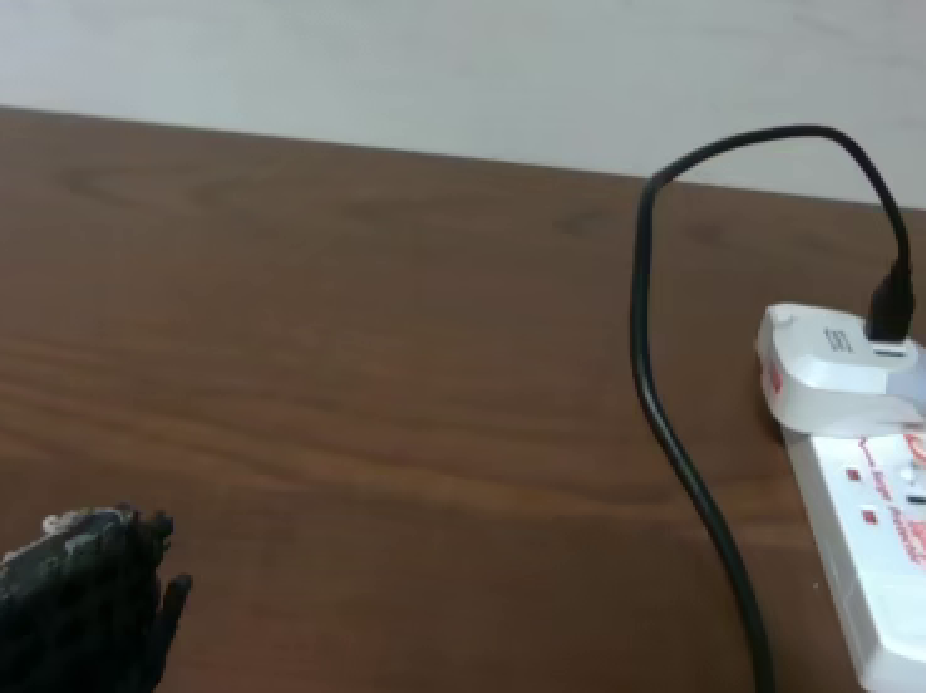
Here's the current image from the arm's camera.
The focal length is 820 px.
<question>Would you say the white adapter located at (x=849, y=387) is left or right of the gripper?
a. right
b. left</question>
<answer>a. right</answer>
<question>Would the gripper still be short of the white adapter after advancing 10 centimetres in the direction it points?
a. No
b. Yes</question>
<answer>b. Yes</answer>
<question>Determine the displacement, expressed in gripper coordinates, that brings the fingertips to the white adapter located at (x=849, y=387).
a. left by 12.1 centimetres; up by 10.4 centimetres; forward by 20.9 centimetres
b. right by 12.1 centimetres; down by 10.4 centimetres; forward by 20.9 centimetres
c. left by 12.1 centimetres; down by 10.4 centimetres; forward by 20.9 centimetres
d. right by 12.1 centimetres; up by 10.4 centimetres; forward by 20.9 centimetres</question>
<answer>b. right by 12.1 centimetres; down by 10.4 centimetres; forward by 20.9 centimetres</answer>
